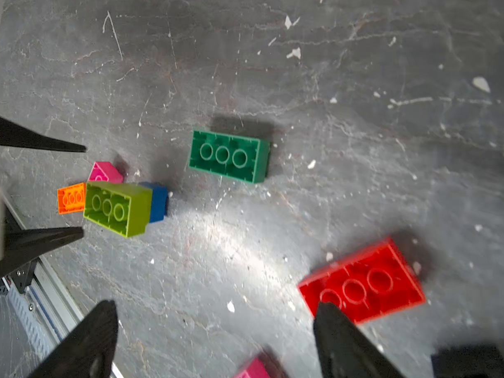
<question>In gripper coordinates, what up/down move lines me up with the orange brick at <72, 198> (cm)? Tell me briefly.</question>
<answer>Move the gripper 12.4 cm down.</answer>
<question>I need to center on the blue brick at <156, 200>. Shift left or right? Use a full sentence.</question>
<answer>To bring the tool in line with the blue brick at <156, 200>, nudge it left.</answer>
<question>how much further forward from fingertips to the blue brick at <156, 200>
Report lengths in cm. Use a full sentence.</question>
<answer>The forward offset of the blue brick at <156, 200> from the gripper's fingertips along the gripper's pointing direction is 16.3 cm.</answer>
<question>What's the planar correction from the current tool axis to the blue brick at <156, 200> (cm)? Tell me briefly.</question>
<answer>Shift 6.4 cm left and 7.0 cm down.</answer>
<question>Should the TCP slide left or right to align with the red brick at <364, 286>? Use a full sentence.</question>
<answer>To line up with the red brick at <364, 286>, the gripper must shift right.</answer>
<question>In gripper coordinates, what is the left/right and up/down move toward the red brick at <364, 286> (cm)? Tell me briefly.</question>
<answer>Shift 8.9 cm right and 5.7 cm down.</answer>
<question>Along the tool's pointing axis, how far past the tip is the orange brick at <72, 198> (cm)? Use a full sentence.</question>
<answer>For the fingertips to be even with the orange brick at <72, 198>, the arm must advance 24.3 cm.</answer>
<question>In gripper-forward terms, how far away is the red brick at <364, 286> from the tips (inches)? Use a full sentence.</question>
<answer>Measured along the approach axis, the fingertips are short of the red brick at <364, 286> by 2.3 in.</answer>
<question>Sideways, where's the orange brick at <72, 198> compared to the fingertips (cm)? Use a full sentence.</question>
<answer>The sideways correction needed to align the end effector with the orange brick at <72, 198> is 19.8 cm left.</answer>
